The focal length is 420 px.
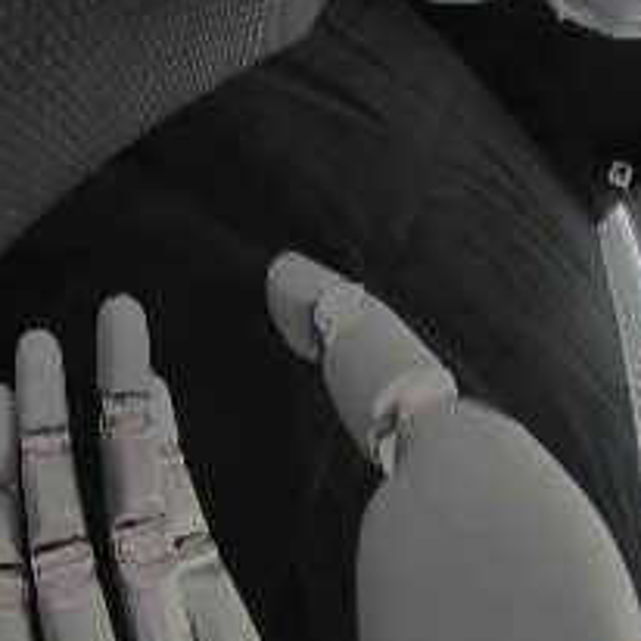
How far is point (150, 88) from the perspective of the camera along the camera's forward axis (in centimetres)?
34.7

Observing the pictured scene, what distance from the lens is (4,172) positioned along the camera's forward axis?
216 mm

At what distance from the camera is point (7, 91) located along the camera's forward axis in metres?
0.187

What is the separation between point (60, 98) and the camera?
0.236 m
